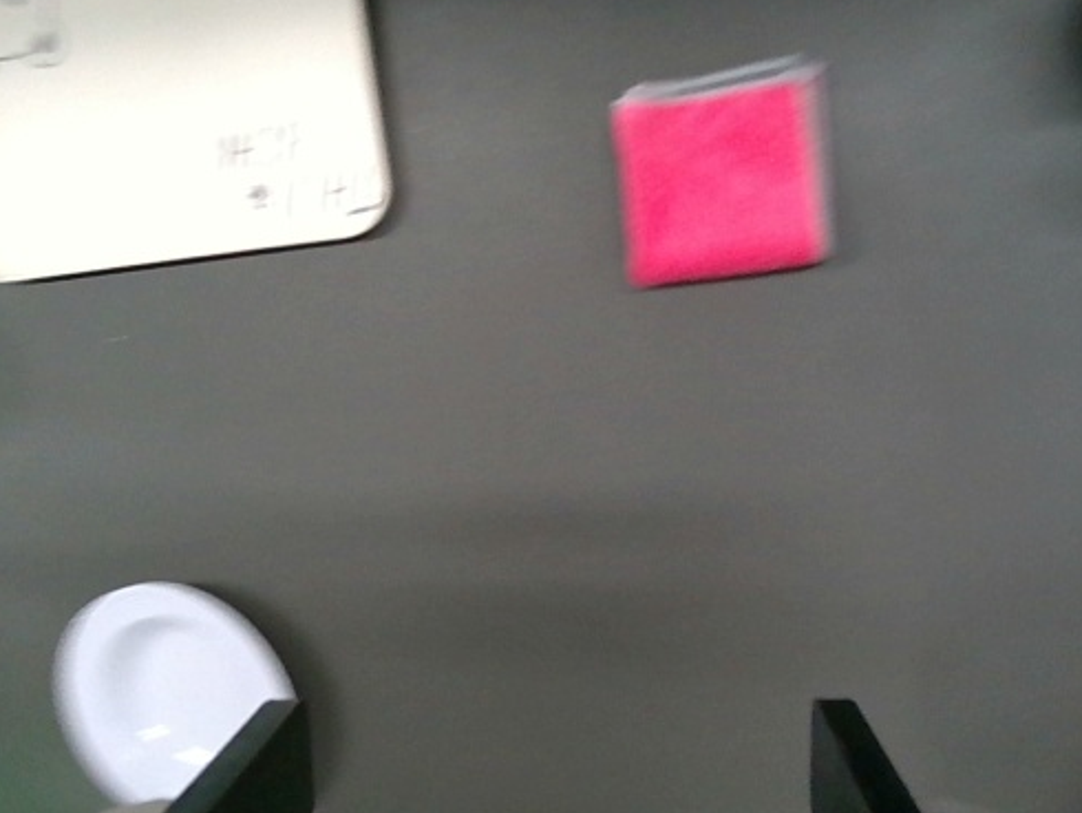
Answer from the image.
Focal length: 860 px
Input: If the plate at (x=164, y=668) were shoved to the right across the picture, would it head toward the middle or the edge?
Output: the middle
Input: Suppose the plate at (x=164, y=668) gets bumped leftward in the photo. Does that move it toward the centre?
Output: no
